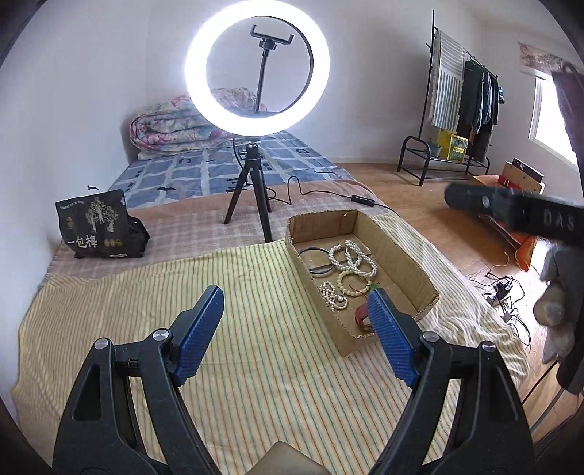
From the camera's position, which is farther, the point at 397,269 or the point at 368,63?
the point at 368,63

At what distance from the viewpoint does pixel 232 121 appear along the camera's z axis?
336 mm

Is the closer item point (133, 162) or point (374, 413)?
point (374, 413)

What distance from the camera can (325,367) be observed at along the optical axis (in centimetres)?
25.2

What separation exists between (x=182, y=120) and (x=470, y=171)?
11.134 ft

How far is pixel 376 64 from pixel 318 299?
2.029 m

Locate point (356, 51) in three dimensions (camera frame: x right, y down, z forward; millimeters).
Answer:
(518, -1461, 1346)

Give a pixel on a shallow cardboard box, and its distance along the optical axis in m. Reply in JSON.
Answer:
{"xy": [402, 252], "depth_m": 0.357}

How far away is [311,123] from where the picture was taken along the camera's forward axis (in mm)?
1670

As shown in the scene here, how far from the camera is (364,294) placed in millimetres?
343

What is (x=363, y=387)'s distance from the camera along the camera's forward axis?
8.83 inches

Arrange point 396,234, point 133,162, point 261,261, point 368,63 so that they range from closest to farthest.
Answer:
point 261,261 < point 396,234 < point 133,162 < point 368,63

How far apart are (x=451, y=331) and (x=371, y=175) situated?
5.507 ft

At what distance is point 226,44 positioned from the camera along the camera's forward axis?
1096mm

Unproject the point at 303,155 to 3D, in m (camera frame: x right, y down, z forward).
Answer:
(0.050, -0.364, 1.046)

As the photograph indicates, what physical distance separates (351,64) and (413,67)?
73.5cm

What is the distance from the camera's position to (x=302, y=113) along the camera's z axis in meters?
0.383

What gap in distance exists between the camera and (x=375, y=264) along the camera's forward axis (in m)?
0.389

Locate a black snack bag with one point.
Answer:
(99,230)
